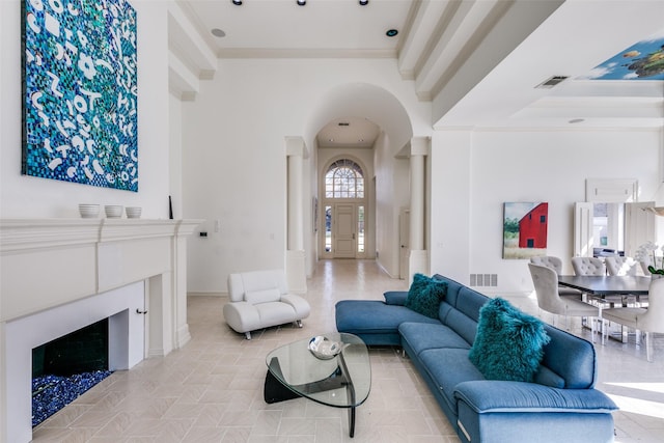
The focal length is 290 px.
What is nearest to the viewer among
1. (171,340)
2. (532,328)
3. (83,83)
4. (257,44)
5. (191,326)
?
(532,328)

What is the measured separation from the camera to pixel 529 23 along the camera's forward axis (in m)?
2.75

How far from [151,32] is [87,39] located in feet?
3.81

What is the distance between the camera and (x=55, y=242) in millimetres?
1931

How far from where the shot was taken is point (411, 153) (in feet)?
19.4

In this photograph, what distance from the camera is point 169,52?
468 centimetres

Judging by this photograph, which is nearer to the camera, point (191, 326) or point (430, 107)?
point (191, 326)

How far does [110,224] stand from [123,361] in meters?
1.57

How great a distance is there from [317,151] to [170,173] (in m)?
6.49

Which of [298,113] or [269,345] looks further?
[298,113]

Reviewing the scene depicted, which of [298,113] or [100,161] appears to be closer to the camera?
[100,161]

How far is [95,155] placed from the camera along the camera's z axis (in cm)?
245

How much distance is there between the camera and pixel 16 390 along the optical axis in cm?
185

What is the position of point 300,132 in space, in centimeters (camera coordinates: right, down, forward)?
(-62, -175, 565)

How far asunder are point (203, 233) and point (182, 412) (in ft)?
12.5

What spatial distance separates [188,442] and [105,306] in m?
1.53

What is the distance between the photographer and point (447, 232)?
5.68m

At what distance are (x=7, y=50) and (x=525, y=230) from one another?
738cm

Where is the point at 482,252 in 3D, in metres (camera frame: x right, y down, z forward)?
(3.13, 0.65, 5.99)

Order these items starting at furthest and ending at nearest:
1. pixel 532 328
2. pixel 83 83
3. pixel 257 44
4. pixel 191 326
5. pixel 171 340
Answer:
pixel 257 44 > pixel 191 326 > pixel 171 340 > pixel 83 83 > pixel 532 328

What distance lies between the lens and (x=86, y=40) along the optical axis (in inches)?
93.6

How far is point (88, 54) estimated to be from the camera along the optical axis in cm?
239

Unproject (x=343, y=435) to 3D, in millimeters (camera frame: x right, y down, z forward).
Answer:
(85, 1516, 2047)
